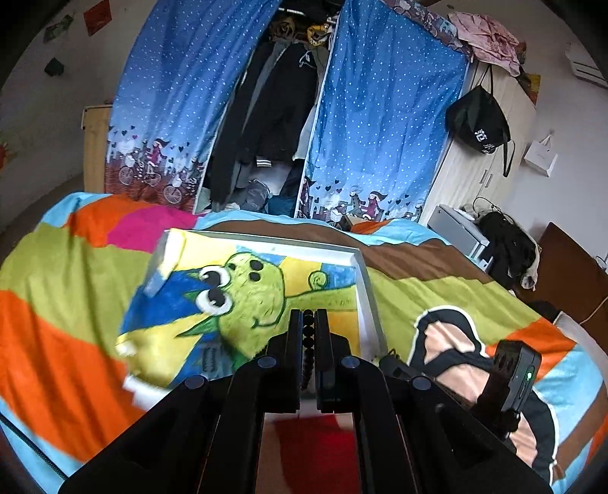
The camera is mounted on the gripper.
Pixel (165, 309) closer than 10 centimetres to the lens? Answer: no
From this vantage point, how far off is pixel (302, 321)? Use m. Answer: roughly 0.11 metres
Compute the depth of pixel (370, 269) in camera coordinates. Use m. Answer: roughly 0.46 metres
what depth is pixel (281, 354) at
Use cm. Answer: roughly 9 centimetres
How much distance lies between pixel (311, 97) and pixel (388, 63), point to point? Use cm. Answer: roughly 41 centimetres
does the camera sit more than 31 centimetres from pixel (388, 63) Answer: yes
